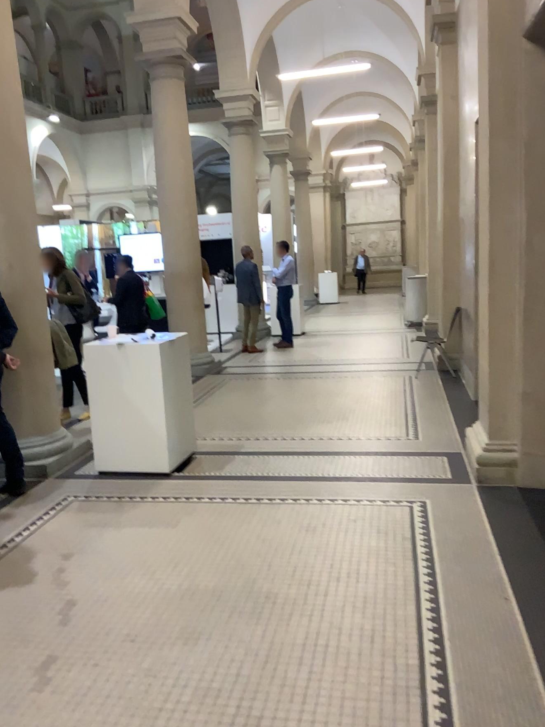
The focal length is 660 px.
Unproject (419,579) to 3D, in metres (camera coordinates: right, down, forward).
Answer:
(0.69, 1.02, 3.10)

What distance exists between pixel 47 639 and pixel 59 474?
231cm

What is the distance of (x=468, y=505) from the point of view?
3.94 meters

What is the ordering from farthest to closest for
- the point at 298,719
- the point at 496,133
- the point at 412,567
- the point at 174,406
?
the point at 174,406 > the point at 496,133 > the point at 412,567 > the point at 298,719

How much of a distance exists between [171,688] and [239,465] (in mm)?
2588

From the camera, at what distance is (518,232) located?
4045mm

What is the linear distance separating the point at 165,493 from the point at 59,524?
75cm

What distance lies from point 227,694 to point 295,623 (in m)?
0.52

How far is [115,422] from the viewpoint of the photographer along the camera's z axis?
4.87m

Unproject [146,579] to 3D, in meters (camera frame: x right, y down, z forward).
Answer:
(-0.62, 1.07, 3.25)

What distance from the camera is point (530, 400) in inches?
163

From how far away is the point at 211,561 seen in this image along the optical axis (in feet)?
11.2

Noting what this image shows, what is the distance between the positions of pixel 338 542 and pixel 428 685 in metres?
1.24

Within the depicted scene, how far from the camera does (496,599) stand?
2884 millimetres

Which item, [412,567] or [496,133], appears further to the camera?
[496,133]

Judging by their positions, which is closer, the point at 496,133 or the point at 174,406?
the point at 496,133

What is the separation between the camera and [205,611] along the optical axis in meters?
2.92

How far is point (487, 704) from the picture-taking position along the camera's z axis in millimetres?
2233

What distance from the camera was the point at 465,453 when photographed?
4.78 m

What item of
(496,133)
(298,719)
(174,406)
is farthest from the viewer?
(174,406)

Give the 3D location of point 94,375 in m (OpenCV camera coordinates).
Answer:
(-1.33, 0.09, 4.88)

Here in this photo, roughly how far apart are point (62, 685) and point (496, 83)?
3895 mm
